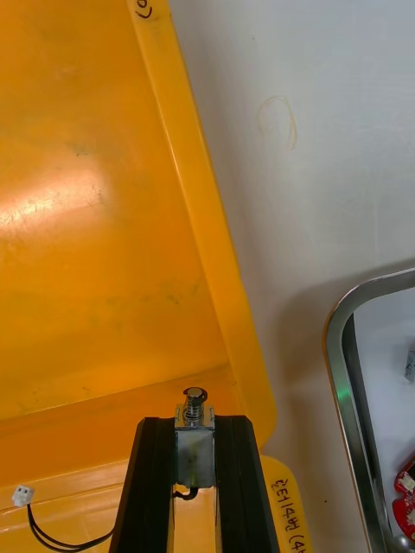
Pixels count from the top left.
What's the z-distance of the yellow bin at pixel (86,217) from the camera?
~22.2 cm
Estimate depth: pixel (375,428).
~25.0 cm
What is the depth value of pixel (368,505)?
~23.0 cm
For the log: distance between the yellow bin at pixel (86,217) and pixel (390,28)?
~21.6 cm
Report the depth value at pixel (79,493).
~19.1 cm
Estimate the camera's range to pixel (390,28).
~19.6 cm
